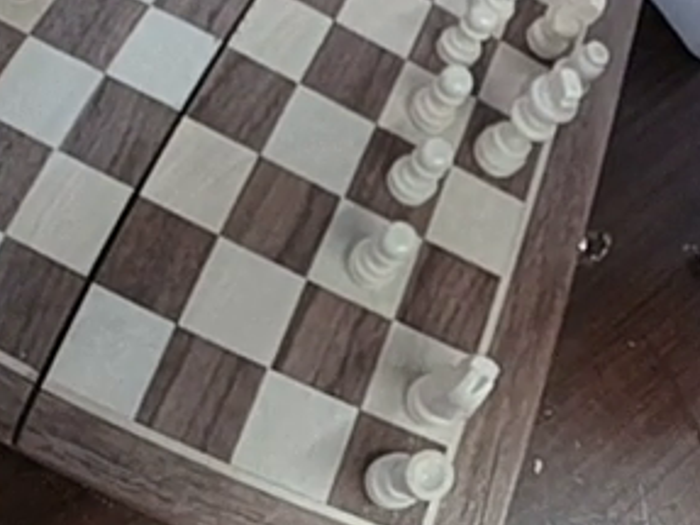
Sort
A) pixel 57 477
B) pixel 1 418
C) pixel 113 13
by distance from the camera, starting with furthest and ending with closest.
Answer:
pixel 113 13 > pixel 57 477 > pixel 1 418

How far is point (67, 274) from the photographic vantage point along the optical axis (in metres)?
0.23

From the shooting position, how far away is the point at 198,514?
8.66 inches

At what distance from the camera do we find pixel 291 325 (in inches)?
9.67

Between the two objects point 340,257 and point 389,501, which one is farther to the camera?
point 340,257

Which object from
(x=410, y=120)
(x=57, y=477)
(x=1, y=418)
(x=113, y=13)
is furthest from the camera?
(x=410, y=120)

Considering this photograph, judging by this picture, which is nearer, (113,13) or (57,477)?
(57,477)

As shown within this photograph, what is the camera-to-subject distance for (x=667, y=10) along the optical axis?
0.37 m

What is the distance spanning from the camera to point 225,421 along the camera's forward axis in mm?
231

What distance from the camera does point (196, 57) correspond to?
0.26m

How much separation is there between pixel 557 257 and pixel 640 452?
8.4 cm

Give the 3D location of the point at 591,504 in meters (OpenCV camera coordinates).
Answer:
(0.086, 0.089, 0.281)

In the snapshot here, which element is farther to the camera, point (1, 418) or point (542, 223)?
point (542, 223)

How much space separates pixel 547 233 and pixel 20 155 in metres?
0.18

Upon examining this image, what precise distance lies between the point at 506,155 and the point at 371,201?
0.05 meters

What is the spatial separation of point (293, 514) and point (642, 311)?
0.17m

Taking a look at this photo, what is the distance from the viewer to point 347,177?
0.27 metres

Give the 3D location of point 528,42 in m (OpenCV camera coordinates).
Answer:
(0.068, -0.086, 0.308)

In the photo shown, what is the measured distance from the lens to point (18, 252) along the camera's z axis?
228mm

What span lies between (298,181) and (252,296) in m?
0.04

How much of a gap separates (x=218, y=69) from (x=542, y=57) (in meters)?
0.13

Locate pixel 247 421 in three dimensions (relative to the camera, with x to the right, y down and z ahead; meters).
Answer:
(-0.030, 0.045, 0.233)

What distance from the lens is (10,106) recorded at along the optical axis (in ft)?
0.79
